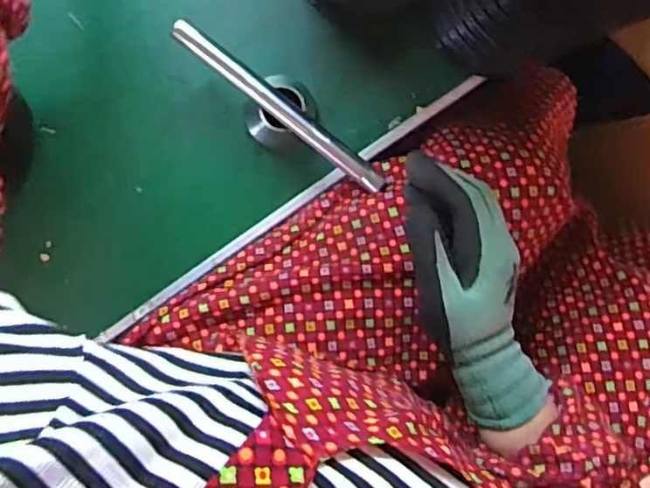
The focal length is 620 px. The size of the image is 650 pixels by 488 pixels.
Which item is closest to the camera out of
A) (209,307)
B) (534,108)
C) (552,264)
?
(209,307)

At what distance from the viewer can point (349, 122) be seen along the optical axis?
56.1 centimetres

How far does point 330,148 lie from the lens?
499 mm

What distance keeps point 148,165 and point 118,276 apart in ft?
0.345

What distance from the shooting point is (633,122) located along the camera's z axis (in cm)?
64.5

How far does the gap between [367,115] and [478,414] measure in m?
0.276

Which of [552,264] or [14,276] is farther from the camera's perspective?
[552,264]

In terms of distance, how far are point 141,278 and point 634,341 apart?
42.9 cm

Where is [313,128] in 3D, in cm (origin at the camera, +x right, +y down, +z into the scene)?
(-0.9, -9.1, 49.4)

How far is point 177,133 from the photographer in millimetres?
555

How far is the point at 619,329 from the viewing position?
1.689 feet

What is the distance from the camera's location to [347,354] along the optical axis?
48.4 centimetres

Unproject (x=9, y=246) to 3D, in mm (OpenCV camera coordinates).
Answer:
(-269, 2, 530)

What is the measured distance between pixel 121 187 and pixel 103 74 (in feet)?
0.319

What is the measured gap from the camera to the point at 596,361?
0.510 m

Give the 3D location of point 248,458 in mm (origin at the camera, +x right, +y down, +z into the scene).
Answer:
(-32, 89, 259)

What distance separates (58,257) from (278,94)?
244 mm

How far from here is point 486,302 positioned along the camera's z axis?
1.376ft

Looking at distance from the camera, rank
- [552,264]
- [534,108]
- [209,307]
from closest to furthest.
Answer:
[209,307] < [534,108] < [552,264]

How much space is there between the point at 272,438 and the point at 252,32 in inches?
15.36

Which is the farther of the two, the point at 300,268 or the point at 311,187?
the point at 311,187

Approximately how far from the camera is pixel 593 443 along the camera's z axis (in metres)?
0.424

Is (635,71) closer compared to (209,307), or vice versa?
(209,307)
